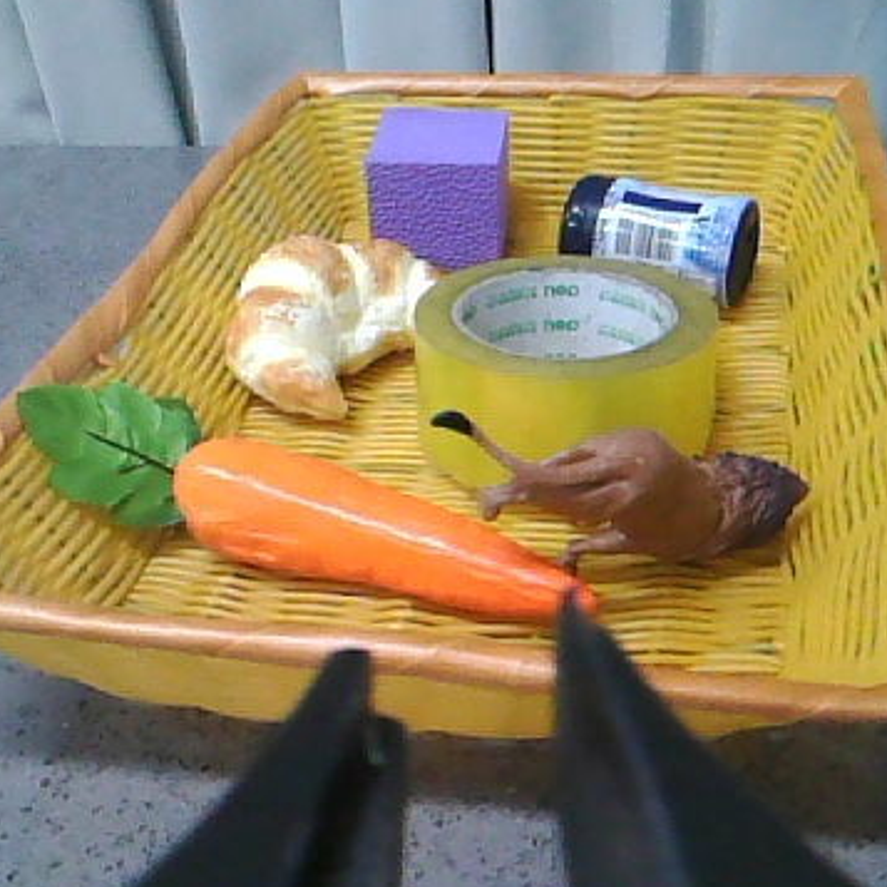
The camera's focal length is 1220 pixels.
(1) Pushing it away from the image centre, which direction does the brown toy at (659,500) go: left or right?
1) left 2) right
Solution: 2
(2) Which object has less sideways clearance from the picture's left border, the green leaf at (118,438) or the purple block at (438,162)?
1) the purple block 2) the green leaf
Solution: 2
(3) Sorting the purple block at (438,162) and the croissant at (321,306) by pixel row counted from the top, largest first, which ends up first in the list: the croissant at (321,306) or the purple block at (438,162)?
1) the croissant 2) the purple block
Solution: 1
(4) Would the green leaf at (118,438) have to shift right in the image to move horizontally toward the purple block at (438,162)?
1) yes 2) no
Solution: 1
(5) Suppose a toss meant for the croissant at (321,306) hit the brown toy at (659,500) instead. Did it go wide to the left or right of the target, as seen by the camera?
1) right 2) left
Solution: 1
(6) If a printer prints this photo starting from its bottom edge, which of the croissant at (321,306) or the brown toy at (659,500) gets printed first?
1) the croissant 2) the brown toy
Solution: 2
